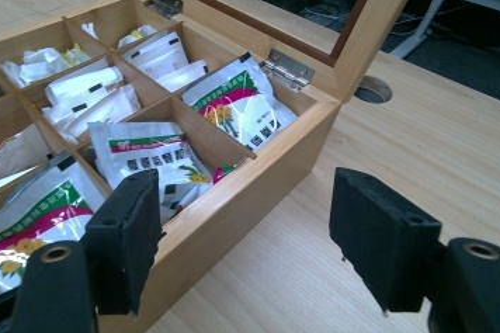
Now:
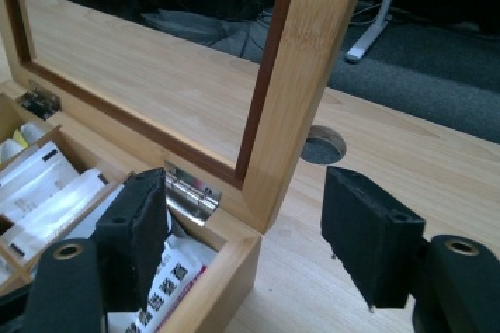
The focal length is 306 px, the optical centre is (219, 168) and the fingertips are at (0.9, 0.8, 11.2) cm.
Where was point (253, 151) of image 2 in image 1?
[349, 39]
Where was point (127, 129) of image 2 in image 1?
[241, 24]
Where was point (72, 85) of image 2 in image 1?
out of view
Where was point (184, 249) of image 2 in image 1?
[278, 111]
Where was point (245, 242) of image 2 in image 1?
[330, 103]
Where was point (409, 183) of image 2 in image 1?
[443, 125]
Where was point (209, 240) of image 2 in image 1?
[297, 107]
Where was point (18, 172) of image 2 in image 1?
[152, 47]
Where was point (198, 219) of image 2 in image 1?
[294, 89]
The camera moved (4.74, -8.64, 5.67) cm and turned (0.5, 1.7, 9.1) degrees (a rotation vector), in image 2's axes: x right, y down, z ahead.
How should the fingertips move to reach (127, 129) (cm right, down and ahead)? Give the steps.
Same point in image 1: (241, 24)
Lens distortion: small
With the camera's turn undone = (241, 24) rotated by (-0.5, -1.7, -9.1) degrees = (209, 26)
Disparity in y = 26 - 129 = -103 px
Pixels from centre = 26 - 168 = -142 px
Depth = (focal length * move down - pixels from centre * move ahead) / disparity = (306 * (-8.64) - (-142) * 5.67) / (-103) = (-2643.84 - (-805.14)) / (-103) = -1838.7 / (-103) = 17.9 cm
Right of the camera = (x - centre x) * depth / focal length = (127 - 219) * 17.9 / 306 = -5.4 cm
Down from the camera = (y - centre y) * depth / focal length = (129 - 168) * 17.9 / 306 = -2.3 cm
Offset = (right, down, depth) - fingertips = (-5.4, -2.3, 17.9) - (0.9, 0.8, 11.2) = (-6.3, -3.1, 6.7) cm
Between the fingers? no
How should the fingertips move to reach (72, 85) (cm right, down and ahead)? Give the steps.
Same point in image 1: out of view, so can't triangulate
Estimated depth ≈ 20.2 cm
Right of the camera = (x - centre x) * depth / focal length = (72 - 219) * 20.2 / 306 = -9.7 cm
Down from the camera = (y - centre y) * depth / focal length = (85 - 168) * 20.2 / 306 = -5.5 cm
Offset = (right, down, depth) - fingertips = (-9.7, -5.5, 20.2) - (0.9, 0.8, 11.2) = (-10.6, -6.3, 9.0) cm
Between the fingers? no
